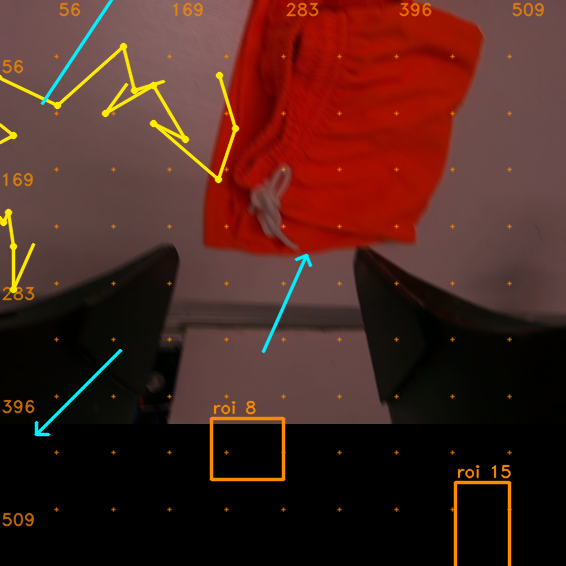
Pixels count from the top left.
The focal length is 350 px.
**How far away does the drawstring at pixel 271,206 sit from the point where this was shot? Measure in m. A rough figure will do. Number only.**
0.31

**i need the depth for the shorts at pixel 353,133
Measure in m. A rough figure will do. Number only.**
0.34

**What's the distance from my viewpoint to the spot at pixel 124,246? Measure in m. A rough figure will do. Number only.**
0.32

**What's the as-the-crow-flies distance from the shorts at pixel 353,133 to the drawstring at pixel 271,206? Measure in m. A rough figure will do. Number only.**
0.11

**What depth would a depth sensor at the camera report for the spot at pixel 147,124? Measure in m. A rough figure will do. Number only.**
0.30

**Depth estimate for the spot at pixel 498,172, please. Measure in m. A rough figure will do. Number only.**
0.47

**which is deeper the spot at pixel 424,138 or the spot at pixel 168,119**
spot at pixel 424,138

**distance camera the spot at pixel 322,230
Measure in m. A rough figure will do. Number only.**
0.38

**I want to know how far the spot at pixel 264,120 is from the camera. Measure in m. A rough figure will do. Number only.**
0.33

